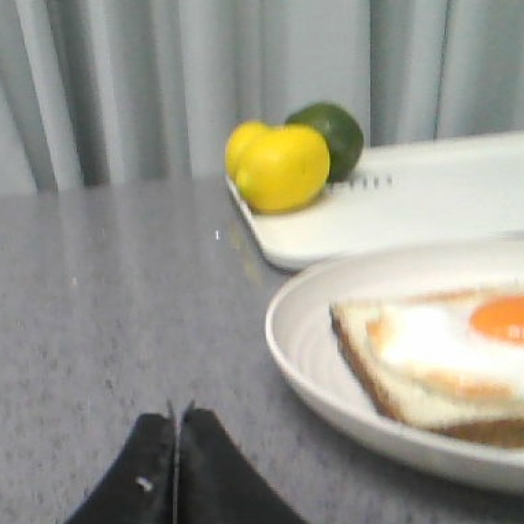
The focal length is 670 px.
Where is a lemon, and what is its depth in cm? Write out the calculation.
Position in the image: (284, 163)
Edges: (236, 168), (329, 168)
Apparent size = 329 - 236 = 93 px
True size ≈ 7.3 cm
Depth = focal length × true size / apparent size = 670 × 7.3 / 93 = 52.6 cm
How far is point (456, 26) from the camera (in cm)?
63.5
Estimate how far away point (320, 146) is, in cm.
51.8
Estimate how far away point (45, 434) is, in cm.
28.6
